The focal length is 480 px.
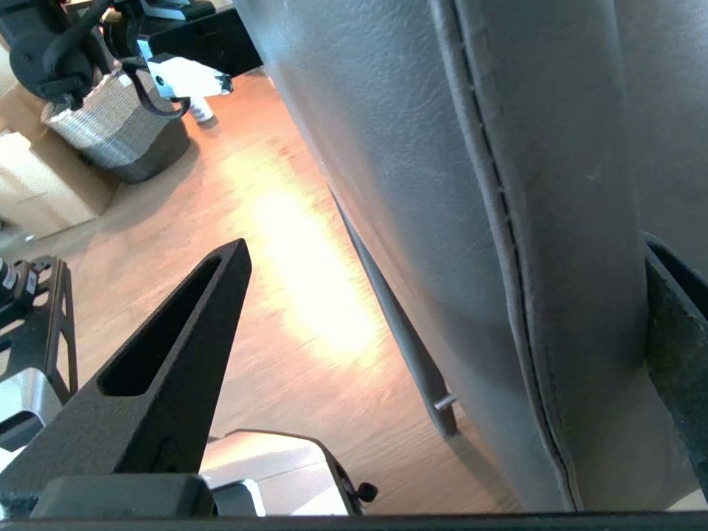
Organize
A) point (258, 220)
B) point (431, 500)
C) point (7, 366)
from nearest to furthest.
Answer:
point (7, 366) < point (431, 500) < point (258, 220)

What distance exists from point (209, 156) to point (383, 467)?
4.825ft

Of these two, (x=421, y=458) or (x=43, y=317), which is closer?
(x=43, y=317)

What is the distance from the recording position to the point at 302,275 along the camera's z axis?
116.2 cm

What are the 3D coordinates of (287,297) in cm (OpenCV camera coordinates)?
(-15.1, 7.6, 112.8)

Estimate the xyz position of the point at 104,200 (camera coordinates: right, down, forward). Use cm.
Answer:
(-98.8, -25.6, 196.4)

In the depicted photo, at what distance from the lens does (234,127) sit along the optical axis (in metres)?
1.968

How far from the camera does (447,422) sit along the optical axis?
73.6cm

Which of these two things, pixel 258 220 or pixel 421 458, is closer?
pixel 421 458

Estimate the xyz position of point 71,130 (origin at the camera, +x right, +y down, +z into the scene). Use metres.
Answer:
(-1.009, -0.483, 1.774)

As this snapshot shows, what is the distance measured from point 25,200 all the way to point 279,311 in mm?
1378

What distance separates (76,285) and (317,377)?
108.9 centimetres

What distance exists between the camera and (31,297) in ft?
1.884

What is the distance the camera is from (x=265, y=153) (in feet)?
5.564

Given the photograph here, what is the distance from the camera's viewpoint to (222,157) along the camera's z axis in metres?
1.811

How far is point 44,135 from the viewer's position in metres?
1.800

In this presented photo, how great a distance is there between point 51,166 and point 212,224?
759 millimetres

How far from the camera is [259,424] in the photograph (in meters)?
0.919

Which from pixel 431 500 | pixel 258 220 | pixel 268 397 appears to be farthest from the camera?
pixel 258 220

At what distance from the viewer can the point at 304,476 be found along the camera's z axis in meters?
0.566

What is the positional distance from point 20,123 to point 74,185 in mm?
258

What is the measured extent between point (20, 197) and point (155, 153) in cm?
51.4

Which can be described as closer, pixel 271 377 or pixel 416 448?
pixel 416 448
